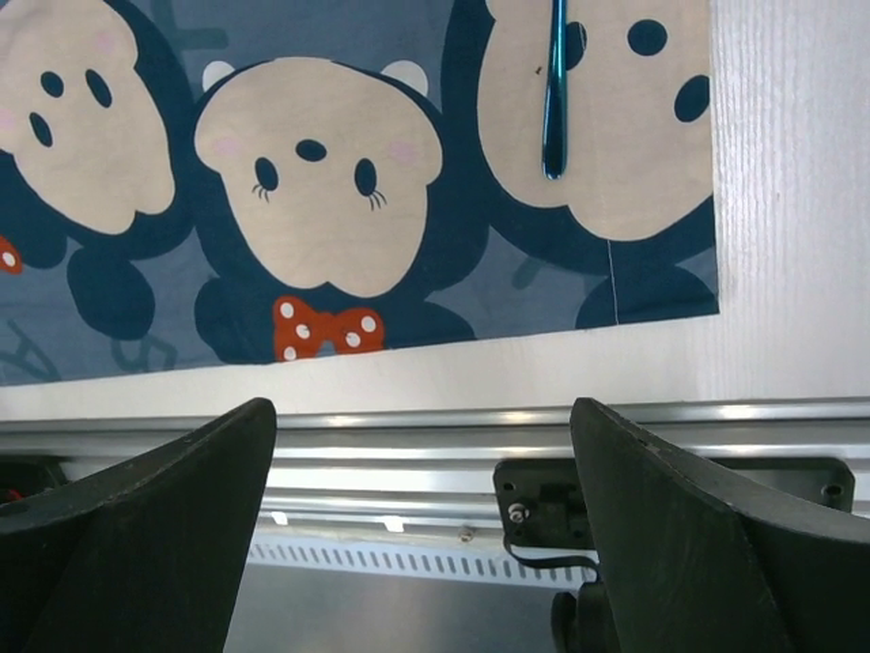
Q: left or right of the gripper, the silver rail near column 408, row 425?
A: left
Q: find the forward offset of the blue spoon near column 555, row 94 from the fingertips along the tool axis
A: 15.6 cm
Q: Quick one: depth of the silver rail near column 408, row 425?
A: 35.8 cm
Q: Give me the side offset to the blue spoon near column 555, row 94, measured from the fingertips.
A: 5.9 cm to the right
